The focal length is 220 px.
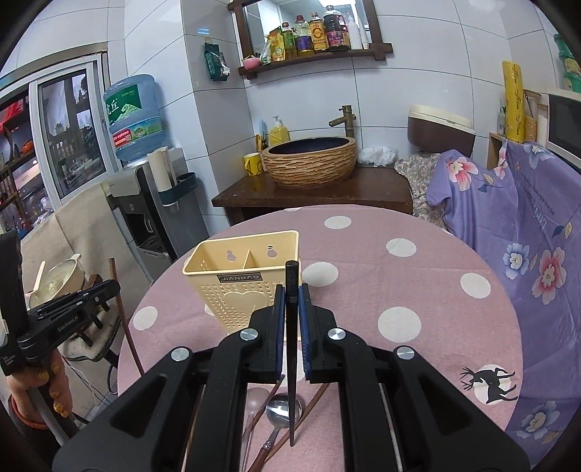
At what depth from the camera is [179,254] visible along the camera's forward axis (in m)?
0.971

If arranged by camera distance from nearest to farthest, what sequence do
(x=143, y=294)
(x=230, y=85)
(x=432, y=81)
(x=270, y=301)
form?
1. (x=270, y=301)
2. (x=432, y=81)
3. (x=230, y=85)
4. (x=143, y=294)

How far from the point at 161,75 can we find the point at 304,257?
3.378 ft

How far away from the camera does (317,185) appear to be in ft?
2.576

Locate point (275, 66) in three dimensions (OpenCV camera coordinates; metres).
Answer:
(-0.081, -0.824, 0.874)

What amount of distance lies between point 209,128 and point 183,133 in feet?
0.437

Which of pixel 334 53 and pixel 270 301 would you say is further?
pixel 334 53

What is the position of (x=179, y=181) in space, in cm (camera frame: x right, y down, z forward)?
(-47.0, -22.3, 84.0)

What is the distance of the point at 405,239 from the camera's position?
0.470 m

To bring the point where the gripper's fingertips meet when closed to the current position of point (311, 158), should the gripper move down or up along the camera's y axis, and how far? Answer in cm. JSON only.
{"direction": "up", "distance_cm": 28.9}

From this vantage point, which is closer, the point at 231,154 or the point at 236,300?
the point at 236,300

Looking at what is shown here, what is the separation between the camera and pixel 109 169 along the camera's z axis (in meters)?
0.835

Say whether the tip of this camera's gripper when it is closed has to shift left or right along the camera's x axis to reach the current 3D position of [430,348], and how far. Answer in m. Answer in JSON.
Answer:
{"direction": "right", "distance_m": 0.200}

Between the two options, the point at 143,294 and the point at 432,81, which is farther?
the point at 143,294

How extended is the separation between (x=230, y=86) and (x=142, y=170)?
0.597m

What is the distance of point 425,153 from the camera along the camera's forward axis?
29.58 inches

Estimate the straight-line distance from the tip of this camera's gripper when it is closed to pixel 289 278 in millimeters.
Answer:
19

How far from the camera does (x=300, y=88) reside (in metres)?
0.945

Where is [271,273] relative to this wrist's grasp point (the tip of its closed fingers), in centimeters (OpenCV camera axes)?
(-2.2, 0.5, 10.6)

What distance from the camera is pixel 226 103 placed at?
92.0 cm

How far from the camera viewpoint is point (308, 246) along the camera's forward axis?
0.513 meters

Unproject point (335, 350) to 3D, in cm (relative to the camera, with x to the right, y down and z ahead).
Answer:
(1.6, 4.2, 7.2)

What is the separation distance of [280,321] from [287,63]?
3.713 feet

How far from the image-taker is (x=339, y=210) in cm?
63.7

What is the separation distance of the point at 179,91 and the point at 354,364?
107.3cm

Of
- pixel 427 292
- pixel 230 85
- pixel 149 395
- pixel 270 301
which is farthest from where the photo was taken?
pixel 230 85

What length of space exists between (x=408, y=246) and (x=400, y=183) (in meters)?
0.400
